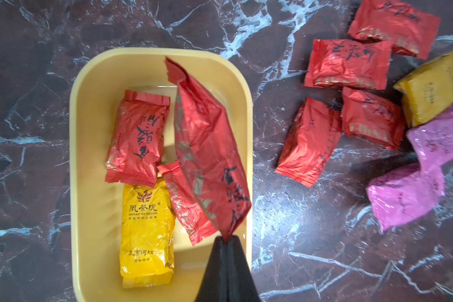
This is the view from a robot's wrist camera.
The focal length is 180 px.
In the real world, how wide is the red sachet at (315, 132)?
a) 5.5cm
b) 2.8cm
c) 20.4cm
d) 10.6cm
a
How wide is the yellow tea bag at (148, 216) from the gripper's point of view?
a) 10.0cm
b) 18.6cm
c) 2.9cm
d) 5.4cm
d
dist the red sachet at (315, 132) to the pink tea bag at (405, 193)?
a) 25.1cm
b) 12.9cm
b
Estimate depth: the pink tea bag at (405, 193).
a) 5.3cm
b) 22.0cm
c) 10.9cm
b
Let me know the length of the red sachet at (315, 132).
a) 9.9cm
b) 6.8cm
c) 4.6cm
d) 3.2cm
a
